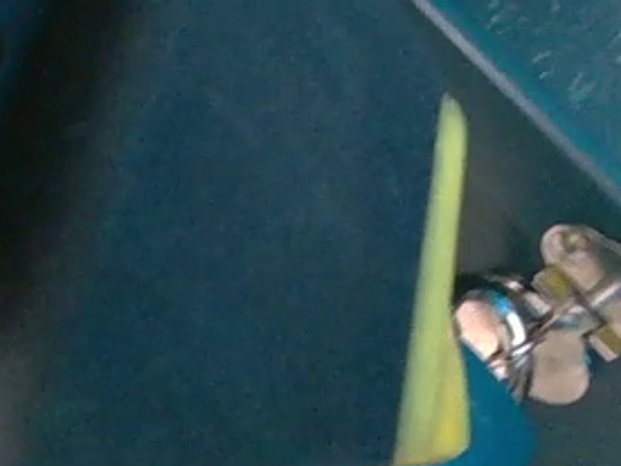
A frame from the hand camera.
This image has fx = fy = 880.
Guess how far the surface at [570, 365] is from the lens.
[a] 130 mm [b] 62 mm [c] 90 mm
a

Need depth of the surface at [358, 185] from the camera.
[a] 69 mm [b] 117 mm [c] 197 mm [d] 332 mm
a

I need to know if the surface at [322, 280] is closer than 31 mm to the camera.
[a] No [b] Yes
a

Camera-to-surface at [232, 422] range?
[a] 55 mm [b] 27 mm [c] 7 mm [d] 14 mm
a

